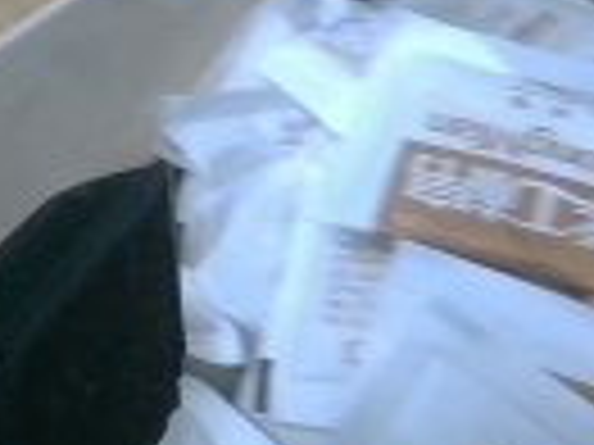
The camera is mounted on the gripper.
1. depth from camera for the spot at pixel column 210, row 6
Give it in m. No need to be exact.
Approximately 0.20 m.
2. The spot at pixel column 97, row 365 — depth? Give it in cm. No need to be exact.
Approximately 8 cm.
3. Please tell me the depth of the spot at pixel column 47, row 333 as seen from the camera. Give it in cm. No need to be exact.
Approximately 7 cm.
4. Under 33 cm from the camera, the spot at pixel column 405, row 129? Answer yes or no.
Yes.
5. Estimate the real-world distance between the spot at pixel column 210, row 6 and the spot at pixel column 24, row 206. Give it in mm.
Approximately 53 mm.
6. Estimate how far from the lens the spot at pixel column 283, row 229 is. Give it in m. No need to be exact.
Approximately 0.19 m.
